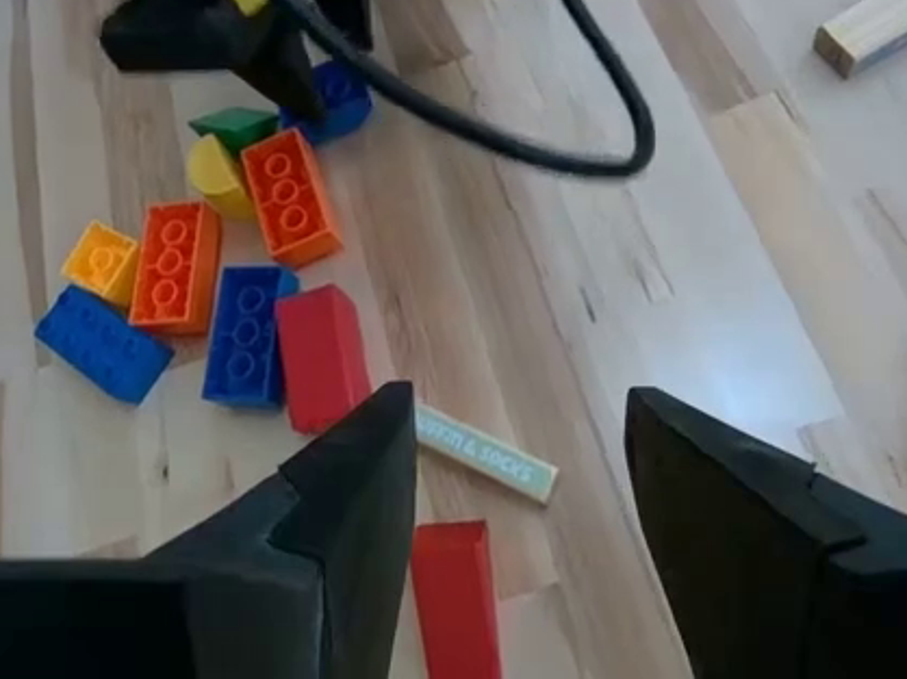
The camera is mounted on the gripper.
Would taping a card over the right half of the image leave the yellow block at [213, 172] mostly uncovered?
yes
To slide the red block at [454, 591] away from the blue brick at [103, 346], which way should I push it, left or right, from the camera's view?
right
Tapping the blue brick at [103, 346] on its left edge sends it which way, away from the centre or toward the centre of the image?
toward the centre
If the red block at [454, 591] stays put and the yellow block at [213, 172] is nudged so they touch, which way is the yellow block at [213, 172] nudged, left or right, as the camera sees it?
right
